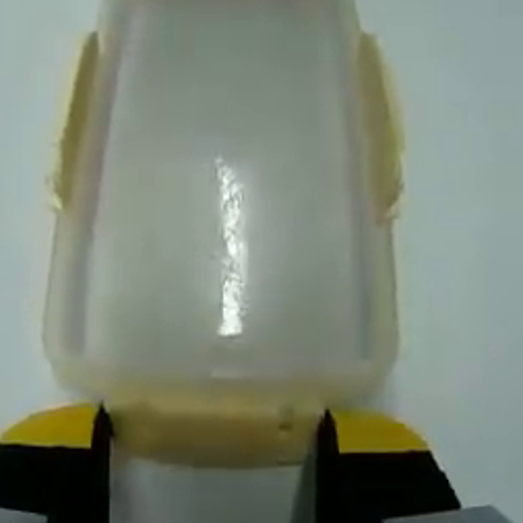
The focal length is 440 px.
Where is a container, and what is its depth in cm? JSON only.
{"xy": [220, 306], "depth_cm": 13.4}
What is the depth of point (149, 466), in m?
0.118
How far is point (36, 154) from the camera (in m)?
0.159
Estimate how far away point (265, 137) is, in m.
0.154
